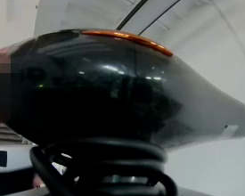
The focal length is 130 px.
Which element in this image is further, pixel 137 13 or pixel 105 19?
pixel 105 19

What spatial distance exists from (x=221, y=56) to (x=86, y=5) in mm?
1369

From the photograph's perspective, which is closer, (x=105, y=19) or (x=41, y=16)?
(x=41, y=16)

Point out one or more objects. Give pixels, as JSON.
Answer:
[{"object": "dryer", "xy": [112, 101]}, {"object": "cord", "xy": [112, 184]}]

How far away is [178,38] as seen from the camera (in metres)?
1.458

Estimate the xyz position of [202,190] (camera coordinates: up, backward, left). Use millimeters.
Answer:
(-752, -872, -686)

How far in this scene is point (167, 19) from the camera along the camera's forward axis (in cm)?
147.7

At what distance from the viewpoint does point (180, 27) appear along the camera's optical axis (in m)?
1.456

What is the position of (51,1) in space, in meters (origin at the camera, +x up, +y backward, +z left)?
(0.788, -0.905, 0.554)

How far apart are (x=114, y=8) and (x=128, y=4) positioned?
151 millimetres

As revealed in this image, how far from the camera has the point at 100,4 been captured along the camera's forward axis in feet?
4.159

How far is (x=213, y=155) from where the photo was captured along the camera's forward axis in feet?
2.976

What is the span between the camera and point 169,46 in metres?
1.554

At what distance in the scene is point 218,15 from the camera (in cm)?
107.2

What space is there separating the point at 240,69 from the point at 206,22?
630mm

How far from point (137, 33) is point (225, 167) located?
4.428 ft

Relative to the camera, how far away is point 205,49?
1166 millimetres
